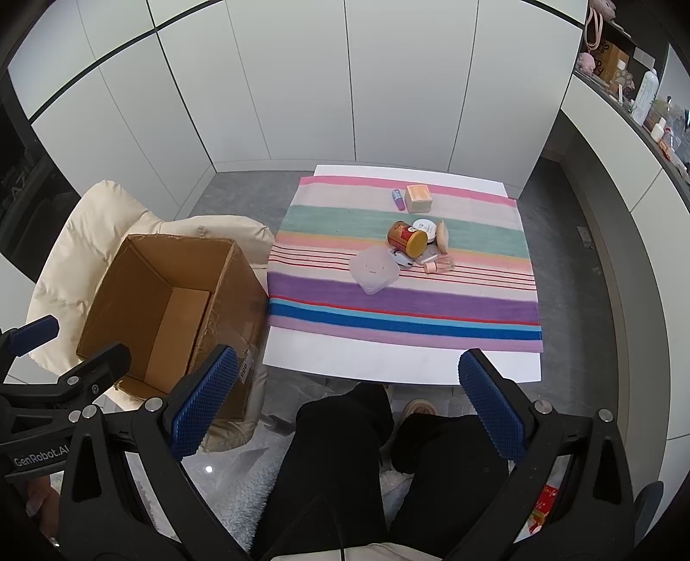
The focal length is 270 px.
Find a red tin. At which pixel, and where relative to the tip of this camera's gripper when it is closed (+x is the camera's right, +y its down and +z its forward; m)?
(406, 238), offset (0.115, -0.102, 0.367)

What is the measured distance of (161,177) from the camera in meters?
1.037

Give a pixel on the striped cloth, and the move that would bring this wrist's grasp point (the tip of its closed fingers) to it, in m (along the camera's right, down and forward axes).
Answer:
(406, 302), offset (0.113, 0.020, 0.370)

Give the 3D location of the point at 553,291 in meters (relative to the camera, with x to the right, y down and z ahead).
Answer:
(0.944, 0.085, 0.938)

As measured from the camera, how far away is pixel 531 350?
1.392ft

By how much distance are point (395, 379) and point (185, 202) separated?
1423 mm

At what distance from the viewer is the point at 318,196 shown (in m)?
0.649

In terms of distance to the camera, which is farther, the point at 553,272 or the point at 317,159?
the point at 317,159

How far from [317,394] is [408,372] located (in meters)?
0.501

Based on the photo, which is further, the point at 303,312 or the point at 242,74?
the point at 242,74

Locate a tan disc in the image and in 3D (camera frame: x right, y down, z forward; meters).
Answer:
(442,236), at (0.193, -0.073, 0.506)

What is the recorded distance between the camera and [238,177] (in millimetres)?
1427

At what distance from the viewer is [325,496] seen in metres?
0.237

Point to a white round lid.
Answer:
[424,227]

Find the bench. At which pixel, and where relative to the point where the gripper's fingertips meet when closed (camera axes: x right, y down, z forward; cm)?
(401, 358), offset (9.7, 11.5, 31.9)

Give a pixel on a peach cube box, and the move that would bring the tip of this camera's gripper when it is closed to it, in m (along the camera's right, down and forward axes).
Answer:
[419, 197], offset (0.165, -0.206, 0.439)

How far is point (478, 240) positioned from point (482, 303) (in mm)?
159

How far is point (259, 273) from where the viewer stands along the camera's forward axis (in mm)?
595

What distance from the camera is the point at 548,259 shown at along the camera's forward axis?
1.019m

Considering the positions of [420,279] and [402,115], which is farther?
[402,115]

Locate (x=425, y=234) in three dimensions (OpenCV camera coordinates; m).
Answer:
(0.157, -0.077, 0.505)

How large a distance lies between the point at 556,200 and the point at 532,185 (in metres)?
0.178

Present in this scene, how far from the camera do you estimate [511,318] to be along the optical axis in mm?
462
